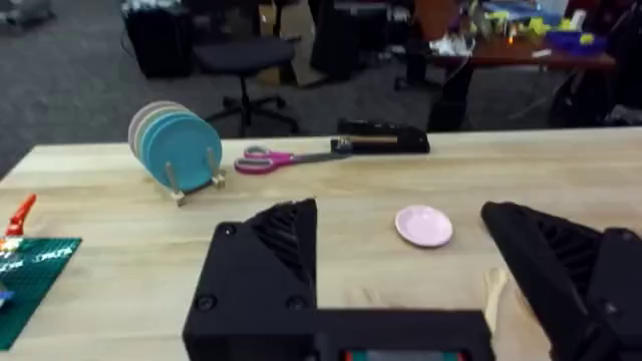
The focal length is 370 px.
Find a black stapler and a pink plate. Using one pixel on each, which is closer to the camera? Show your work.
Black stapler: pixel (371, 136), depth: about 66.4 cm
Pink plate: pixel (422, 224), depth: about 52.8 cm
Compare the depths: 52.8 < 66.4
Closer: pink plate
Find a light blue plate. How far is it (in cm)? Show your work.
Position in the image: (177, 141)
Opposite edges: (148, 129), (211, 171)
Span in pixels = sqrt((211 - 148)^2 + (171 - 129)^2) = 76 px
True span: about 11.3 cm
Distance from the camera = focal length * true span / span in pixels = 370 * 11.3 / 76 = 55.0 cm
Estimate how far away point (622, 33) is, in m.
2.032
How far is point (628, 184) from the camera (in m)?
0.613
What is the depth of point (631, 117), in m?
2.206
